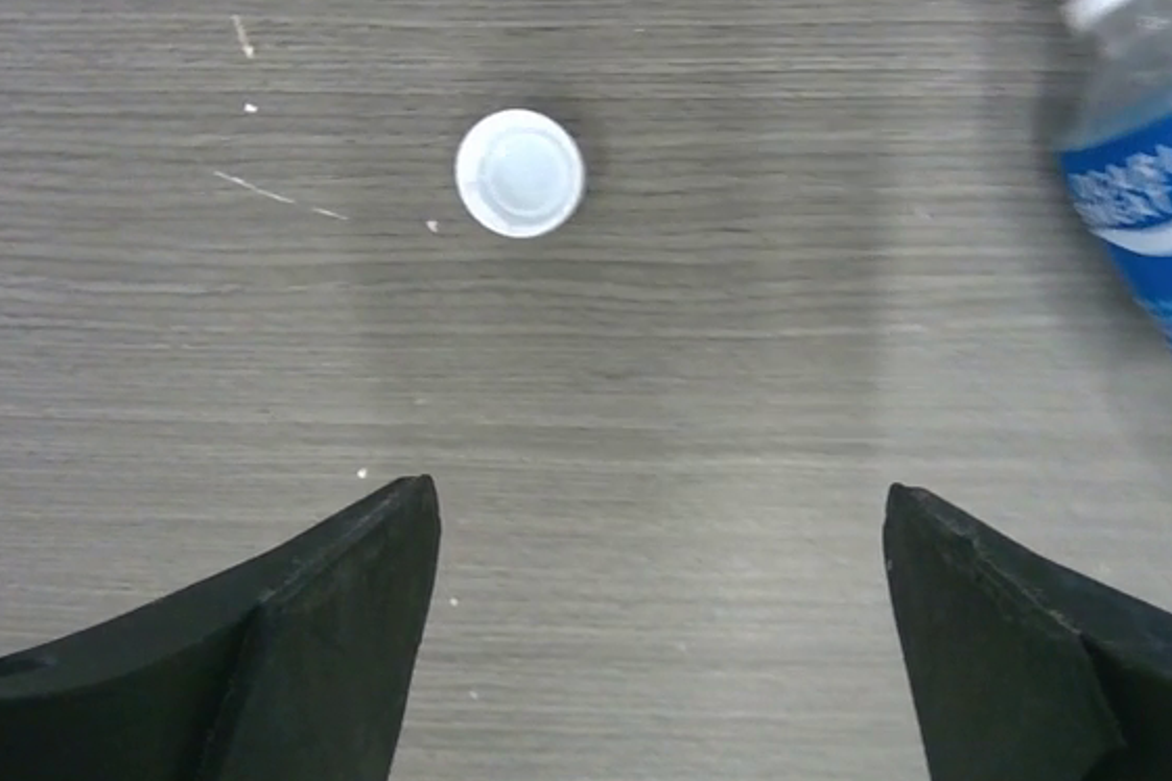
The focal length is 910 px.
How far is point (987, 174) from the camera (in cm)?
23.3
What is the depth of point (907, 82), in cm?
22.9
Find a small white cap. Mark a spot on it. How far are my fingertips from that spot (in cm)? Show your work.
Where the fingertips would meet: at (653, 504), depth ≈ 14.9 cm
Small white cap: at (521, 172), depth ≈ 22.2 cm
Ahead = object depth − fingertip depth = 22.2 − 14.9 = 7.3 cm
Right of the fingertips ≈ -3.4 cm
Down from the fingertips ≈ -7.2 cm
Distance = √(ahead² + right² + down²) = √(7.3² + (-3.4)² + (-7.2)²) = 10.8 cm
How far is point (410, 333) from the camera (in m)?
0.247
